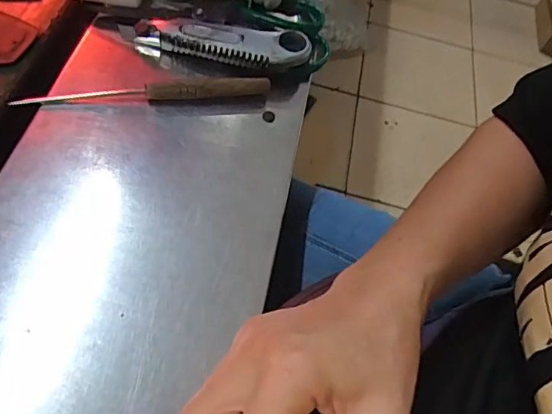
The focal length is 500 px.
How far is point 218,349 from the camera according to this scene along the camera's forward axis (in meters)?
0.296

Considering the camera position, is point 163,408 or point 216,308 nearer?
point 163,408

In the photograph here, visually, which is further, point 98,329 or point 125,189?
point 125,189

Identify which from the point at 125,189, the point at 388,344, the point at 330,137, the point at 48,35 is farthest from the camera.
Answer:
the point at 330,137

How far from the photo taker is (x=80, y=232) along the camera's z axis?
1.036 feet

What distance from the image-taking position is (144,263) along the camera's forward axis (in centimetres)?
31.7

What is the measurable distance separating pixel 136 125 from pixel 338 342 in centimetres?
23.7

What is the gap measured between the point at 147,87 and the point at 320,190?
0.203m

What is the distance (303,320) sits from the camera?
24.1 centimetres

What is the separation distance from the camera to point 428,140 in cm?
168.0

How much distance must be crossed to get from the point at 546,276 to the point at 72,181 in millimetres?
283

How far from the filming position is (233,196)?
1.189 ft

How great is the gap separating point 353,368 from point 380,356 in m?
0.015

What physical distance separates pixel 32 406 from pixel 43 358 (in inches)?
1.01

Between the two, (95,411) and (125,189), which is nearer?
(95,411)

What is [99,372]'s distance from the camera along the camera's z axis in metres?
0.274

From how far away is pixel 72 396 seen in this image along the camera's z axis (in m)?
0.265

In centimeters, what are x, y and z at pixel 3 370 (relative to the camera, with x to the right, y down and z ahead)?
(-15.0, 9.0, 26.4)

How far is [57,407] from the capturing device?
0.855ft

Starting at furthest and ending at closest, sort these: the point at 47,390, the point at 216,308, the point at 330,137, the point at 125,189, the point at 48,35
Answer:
1. the point at 330,137
2. the point at 48,35
3. the point at 125,189
4. the point at 216,308
5. the point at 47,390

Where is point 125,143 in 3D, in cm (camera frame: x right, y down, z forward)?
(-11.2, -4.7, 36.6)

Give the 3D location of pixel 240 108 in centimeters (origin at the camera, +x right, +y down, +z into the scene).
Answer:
(-3.0, -8.2, 41.4)

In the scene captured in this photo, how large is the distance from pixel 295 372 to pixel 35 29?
38.9 centimetres
